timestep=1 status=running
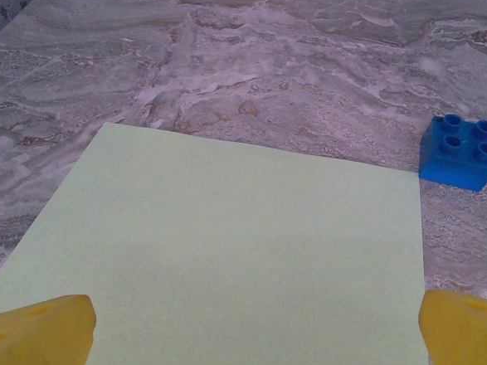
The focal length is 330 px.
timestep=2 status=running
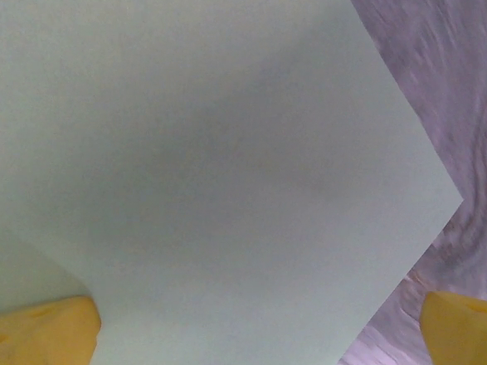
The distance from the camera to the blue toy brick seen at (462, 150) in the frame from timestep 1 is one hundred sixty-four millimetres.
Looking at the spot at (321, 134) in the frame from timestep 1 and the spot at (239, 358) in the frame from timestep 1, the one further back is the spot at (321, 134) in the frame from timestep 1.
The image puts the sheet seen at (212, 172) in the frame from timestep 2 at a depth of ninety-six millimetres.
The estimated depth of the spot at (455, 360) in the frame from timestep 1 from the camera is seventy-seven millimetres.
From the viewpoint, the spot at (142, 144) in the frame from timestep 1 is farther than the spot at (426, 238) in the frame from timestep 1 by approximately forty-nine millimetres.
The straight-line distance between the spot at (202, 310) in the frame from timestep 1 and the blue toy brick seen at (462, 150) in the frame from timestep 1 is one hundred fifty-one millimetres.
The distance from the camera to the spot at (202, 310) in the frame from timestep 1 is one hundred forty-three millimetres.
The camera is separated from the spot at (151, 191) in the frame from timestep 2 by ninety millimetres.
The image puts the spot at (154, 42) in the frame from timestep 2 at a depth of eighty-two millimetres.
